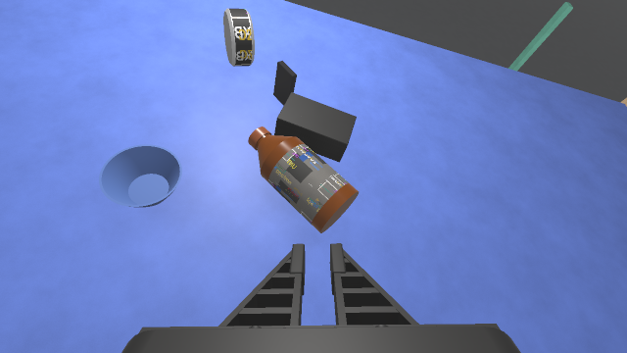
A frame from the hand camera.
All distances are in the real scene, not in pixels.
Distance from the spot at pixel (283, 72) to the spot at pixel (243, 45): 7.9 cm
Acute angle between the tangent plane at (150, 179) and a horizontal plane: 0°
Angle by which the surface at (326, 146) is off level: 90°
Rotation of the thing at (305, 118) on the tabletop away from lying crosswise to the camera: 17°
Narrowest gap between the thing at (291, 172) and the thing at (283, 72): 8.6 cm
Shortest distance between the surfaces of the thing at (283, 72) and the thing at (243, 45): 5.4 cm
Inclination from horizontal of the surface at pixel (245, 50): 81°
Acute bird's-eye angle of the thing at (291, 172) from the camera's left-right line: 43°
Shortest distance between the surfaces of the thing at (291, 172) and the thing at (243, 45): 14.9 cm
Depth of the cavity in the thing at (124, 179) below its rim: 3.3 cm
